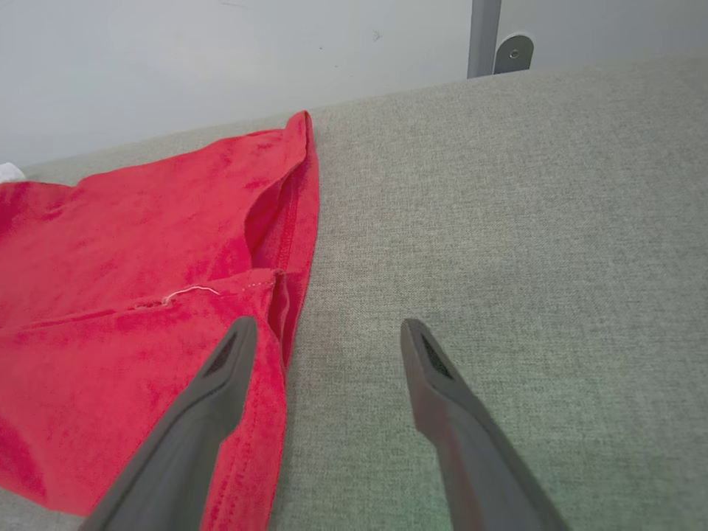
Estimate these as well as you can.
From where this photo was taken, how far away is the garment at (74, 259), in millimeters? Around 215 millimeters.
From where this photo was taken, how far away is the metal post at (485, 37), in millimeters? Around 465 millimeters.
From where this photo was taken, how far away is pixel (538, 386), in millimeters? Around 146 millimeters.
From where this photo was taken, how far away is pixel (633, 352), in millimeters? Around 148 millimeters.
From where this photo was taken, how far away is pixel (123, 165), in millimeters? Around 287 millimeters.
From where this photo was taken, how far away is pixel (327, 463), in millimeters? Around 142 millimeters.
